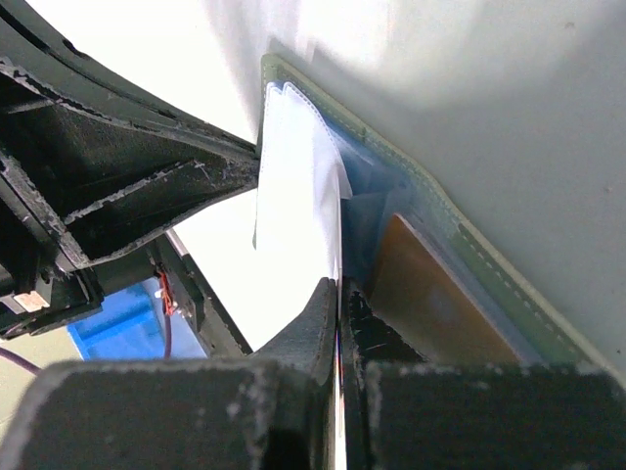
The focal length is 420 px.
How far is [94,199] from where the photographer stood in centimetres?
15.3

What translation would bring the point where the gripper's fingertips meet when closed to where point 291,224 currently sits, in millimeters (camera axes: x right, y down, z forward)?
(-18, -22, 36)

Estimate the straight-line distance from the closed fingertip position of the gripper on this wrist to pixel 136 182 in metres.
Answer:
0.082

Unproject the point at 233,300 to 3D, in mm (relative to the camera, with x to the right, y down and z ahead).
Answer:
(-58, 48, 316)

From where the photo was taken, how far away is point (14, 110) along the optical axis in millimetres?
125

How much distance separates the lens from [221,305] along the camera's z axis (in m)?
0.366

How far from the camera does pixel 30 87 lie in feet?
0.391

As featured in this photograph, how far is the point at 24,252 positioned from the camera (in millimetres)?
145

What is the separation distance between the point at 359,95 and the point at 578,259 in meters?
0.075

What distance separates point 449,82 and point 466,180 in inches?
0.96

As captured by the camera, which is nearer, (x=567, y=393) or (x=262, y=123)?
(x=567, y=393)

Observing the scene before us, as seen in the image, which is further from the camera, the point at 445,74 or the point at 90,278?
the point at 90,278

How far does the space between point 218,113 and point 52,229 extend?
9.9 cm

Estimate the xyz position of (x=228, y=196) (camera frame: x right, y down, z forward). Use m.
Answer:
(-0.035, -0.016, 0.179)

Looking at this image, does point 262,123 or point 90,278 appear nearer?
point 262,123

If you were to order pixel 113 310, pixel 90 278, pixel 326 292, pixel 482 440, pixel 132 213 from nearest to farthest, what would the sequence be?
1. pixel 482 440
2. pixel 326 292
3. pixel 132 213
4. pixel 90 278
5. pixel 113 310

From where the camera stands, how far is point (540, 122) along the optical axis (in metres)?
0.084

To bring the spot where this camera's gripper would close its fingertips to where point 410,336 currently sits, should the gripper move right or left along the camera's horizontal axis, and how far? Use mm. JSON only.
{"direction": "right", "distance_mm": 21}

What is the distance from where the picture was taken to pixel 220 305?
1.205ft

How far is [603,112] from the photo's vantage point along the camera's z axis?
0.074m

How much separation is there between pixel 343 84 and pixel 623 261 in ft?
0.293

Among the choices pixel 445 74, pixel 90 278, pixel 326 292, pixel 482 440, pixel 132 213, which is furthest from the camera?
pixel 90 278

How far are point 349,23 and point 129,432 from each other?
4.59 inches

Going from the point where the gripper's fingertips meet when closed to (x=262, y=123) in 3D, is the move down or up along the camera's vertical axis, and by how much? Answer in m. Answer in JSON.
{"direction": "up", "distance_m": 0.062}

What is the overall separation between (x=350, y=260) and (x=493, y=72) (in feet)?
0.234

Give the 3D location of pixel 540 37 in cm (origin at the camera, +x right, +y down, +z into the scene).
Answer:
(4.4, -3.8, 7.8)

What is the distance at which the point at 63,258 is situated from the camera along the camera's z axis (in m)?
0.155
